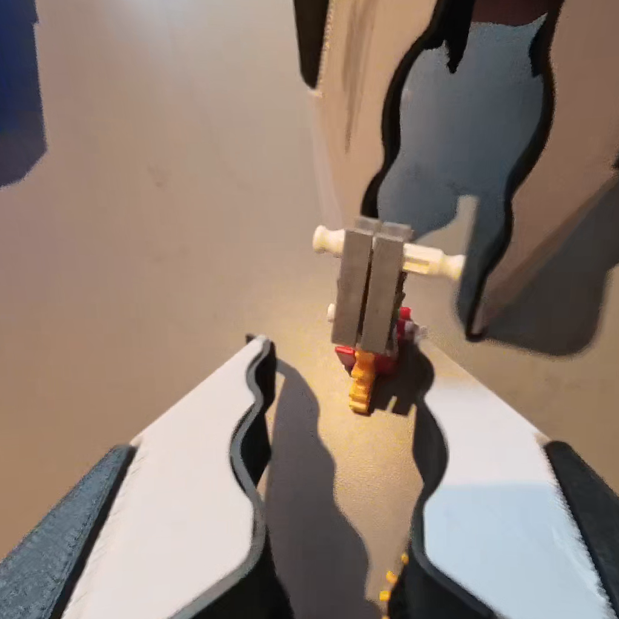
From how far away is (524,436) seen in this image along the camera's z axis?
0.290 feet

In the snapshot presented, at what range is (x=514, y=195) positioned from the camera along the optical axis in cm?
13.1

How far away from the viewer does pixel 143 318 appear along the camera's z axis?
193mm

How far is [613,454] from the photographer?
0.146 meters

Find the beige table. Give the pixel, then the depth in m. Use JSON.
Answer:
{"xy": [145, 253], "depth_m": 0.203}

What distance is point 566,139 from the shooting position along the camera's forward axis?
0.121 m

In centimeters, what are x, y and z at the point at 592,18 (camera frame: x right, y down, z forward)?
(6.0, -5.9, 11.0)

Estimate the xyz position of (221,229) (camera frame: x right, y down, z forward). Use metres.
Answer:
(-0.033, -0.028, 0.200)

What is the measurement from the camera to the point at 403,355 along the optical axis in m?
0.170

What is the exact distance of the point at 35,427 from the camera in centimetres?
18.6

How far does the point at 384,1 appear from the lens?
123 millimetres
